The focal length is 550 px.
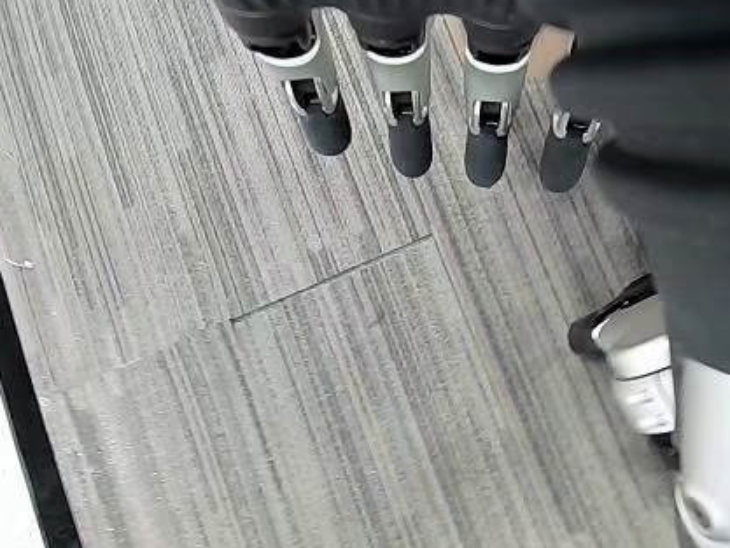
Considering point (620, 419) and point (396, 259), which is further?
point (396, 259)

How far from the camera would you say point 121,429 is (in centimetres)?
84.4

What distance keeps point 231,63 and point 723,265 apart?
86.4 cm

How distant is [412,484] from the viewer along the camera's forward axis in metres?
0.688

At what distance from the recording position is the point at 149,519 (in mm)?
812

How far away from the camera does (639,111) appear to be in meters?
0.060

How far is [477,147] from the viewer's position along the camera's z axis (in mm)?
168

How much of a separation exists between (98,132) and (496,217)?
62.0 centimetres

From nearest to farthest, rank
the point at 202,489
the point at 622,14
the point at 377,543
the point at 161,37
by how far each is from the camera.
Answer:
the point at 622,14 < the point at 377,543 < the point at 202,489 < the point at 161,37

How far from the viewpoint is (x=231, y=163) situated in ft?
2.715

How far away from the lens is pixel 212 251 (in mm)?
823

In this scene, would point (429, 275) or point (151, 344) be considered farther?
point (151, 344)

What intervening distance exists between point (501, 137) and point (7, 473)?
914 mm

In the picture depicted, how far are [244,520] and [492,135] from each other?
0.735m

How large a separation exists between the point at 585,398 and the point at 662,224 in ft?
2.040

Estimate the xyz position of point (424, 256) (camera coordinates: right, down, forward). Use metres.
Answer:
(0.078, -0.023, 0.714)

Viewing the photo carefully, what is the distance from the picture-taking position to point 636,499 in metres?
0.594

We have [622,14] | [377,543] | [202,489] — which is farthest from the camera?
[202,489]

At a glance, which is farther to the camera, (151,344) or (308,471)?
(151,344)

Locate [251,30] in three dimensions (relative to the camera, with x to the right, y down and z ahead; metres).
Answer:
(-0.021, -0.046, 0.112)

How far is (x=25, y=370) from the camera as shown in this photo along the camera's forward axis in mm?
913

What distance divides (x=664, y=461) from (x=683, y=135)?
656mm

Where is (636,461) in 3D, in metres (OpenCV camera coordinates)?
(0.317, 0.220, 0.598)
